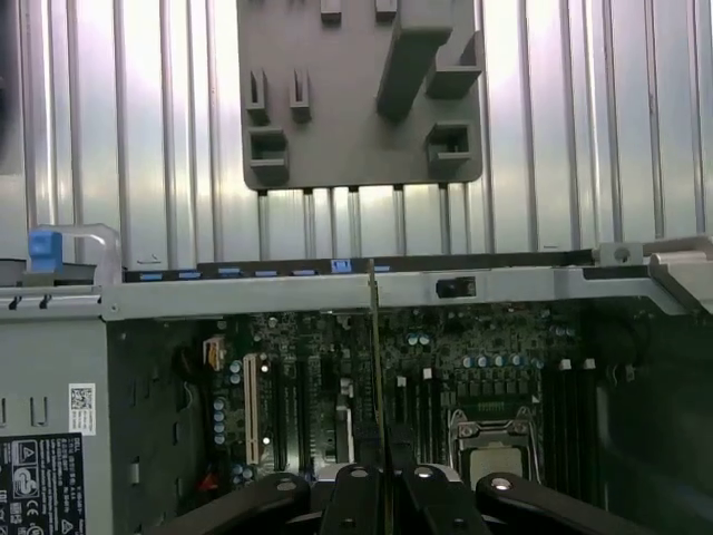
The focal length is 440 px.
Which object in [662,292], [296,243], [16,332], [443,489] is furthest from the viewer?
[296,243]

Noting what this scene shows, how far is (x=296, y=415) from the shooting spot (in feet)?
1.189

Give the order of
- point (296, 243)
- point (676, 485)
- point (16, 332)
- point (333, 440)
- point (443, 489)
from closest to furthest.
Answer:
point (443, 489) → point (16, 332) → point (676, 485) → point (333, 440) → point (296, 243)

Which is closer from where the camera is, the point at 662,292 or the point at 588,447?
the point at 662,292

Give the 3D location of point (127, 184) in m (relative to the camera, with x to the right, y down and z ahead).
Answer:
(-0.199, -0.077, 0.381)

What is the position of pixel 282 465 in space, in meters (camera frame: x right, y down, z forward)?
(-0.060, 0.157, 0.358)

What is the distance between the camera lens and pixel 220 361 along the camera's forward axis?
1.132 feet

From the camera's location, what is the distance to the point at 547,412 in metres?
0.371

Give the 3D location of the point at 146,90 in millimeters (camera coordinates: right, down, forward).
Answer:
(-184, -159, 382)

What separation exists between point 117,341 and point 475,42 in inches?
13.08

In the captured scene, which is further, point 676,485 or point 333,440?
point 333,440

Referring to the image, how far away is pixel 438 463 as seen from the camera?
0.375 meters

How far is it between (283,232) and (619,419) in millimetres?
316

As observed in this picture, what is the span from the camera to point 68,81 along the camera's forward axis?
37.9 cm

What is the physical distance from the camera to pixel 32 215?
0.377m

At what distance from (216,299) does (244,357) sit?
0.148 meters

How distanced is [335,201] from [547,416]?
25.8 centimetres

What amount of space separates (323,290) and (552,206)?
0.886ft

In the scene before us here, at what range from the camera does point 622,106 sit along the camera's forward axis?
398 millimetres

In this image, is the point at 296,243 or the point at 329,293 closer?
the point at 329,293

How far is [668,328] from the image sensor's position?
0.289m

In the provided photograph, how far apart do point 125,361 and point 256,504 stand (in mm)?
171

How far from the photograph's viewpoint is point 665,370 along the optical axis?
0.296m
